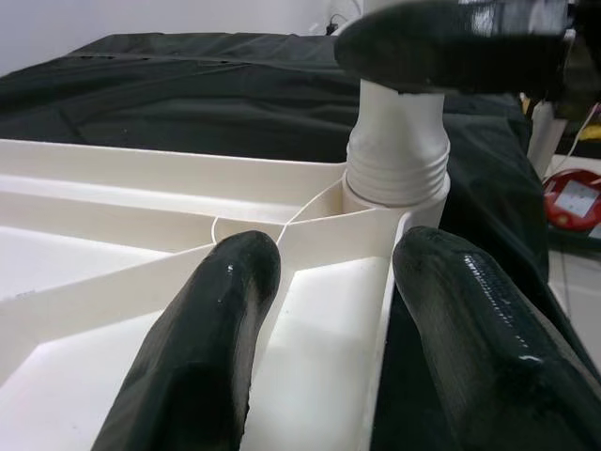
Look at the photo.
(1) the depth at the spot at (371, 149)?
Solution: 16.6 cm.
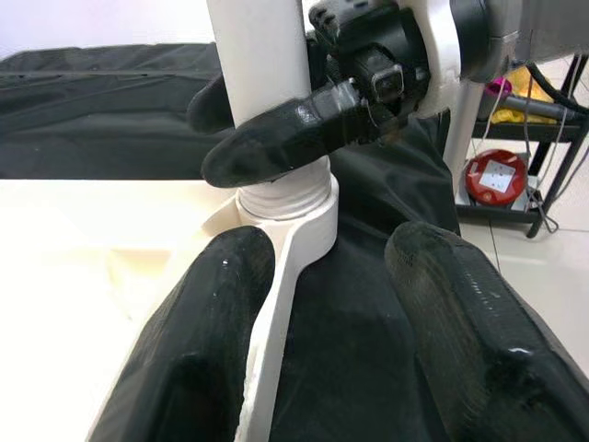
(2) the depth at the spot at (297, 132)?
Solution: 13.4 cm.
